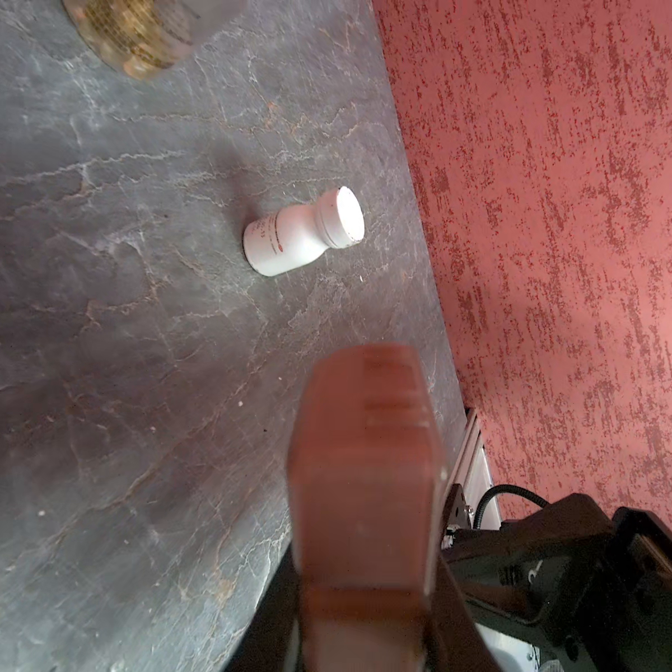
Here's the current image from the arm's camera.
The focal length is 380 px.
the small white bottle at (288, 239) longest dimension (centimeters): 7.8
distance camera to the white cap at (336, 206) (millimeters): 212
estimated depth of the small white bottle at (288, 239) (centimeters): 22.8
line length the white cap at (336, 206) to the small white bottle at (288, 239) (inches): 1.4
